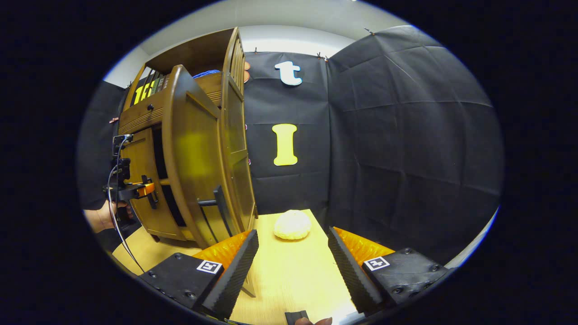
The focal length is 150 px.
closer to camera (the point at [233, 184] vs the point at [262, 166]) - the point at [233, 184]
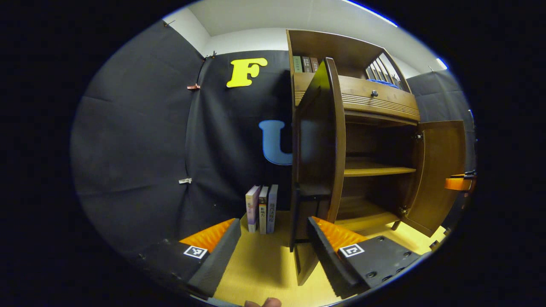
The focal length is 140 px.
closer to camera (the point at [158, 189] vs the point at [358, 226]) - the point at [358, 226]
